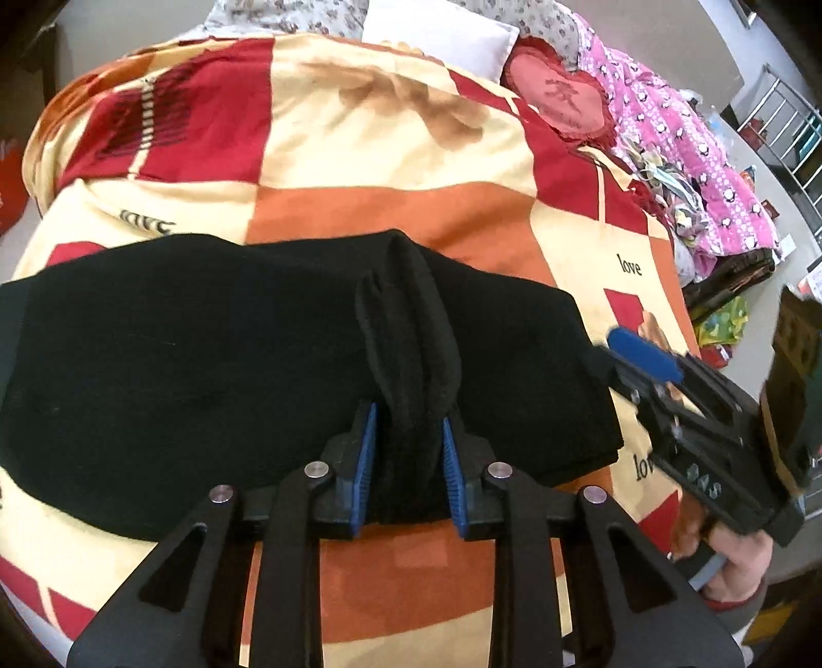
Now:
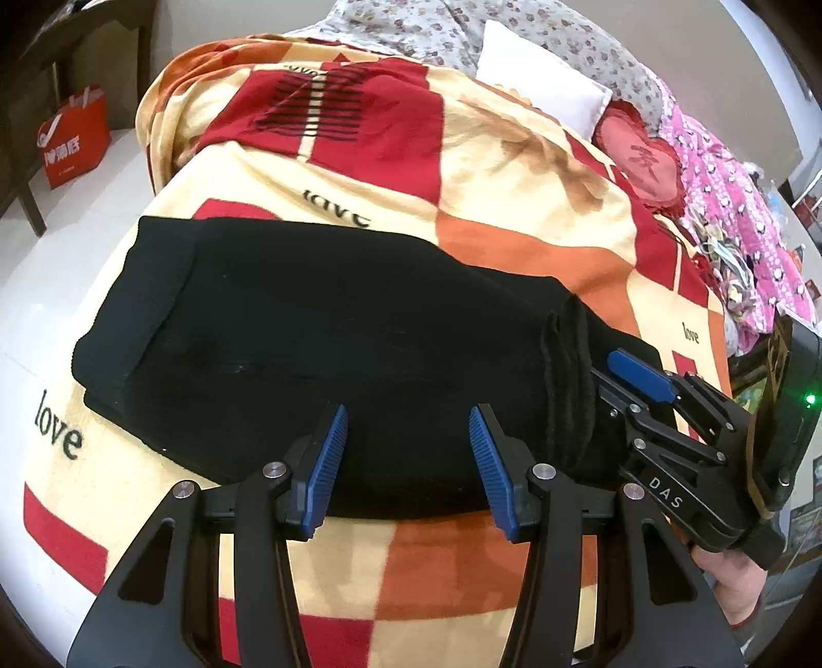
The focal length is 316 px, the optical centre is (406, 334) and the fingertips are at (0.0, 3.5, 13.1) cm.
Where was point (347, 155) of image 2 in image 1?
[175, 158]
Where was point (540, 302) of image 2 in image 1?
[355, 265]
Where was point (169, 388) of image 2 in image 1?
[20, 438]
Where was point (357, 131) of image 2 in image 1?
[187, 129]
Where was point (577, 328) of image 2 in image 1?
[410, 284]
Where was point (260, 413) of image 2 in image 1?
[72, 451]
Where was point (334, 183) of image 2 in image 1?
[153, 193]
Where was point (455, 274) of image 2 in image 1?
[231, 262]
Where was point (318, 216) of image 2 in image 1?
[135, 233]
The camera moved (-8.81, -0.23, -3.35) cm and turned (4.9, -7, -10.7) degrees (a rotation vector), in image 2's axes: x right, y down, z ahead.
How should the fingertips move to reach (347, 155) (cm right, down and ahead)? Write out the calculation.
Same point in image 1: (175, 158)
Lens distortion: too large to triangulate
Depth by eye ≈ 24.5 cm
Right of the camera ≈ -5.3 cm
Down from the camera ≈ -15.9 cm
From the fingertips = (right, down, depth) − fingertips = (-5.3, -15.9, 24.5) − (0.0, 3.5, 13.1) = (-5.3, -19.4, 11.4) cm
Would closing now pinch that exact spot? no
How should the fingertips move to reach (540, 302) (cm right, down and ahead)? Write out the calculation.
Same point in image 1: (355, 265)
Lens distortion: small
Without the rotation = (355, 265) rotated by (-4.9, 7, 10.7) degrees = (405, 289)
Shift in x = 405 − 540 = -135 px
Pixels from centre = 405 − 406 = -1 px
Depth = (focal length × move right − pixels from centre × move ahead) ÷ shift = (316 × (-8.81) − (-1) × (-3.35)) ÷ (-135) = (-2783.96 − 3.35) ÷ (-135) = -2787.31 ÷ (-135) = 20.6 cm
Right of the camera ≈ 9.3 cm
Down from the camera ≈ -2.2 cm
From the fingertips = (right, down, depth) − fingertips = (9.3, -2.2, 20.6) − (0.0, 3.5, 13.1) = (9.3, -5.7, 7.5) cm
Would closing now pinch that exact spot? no
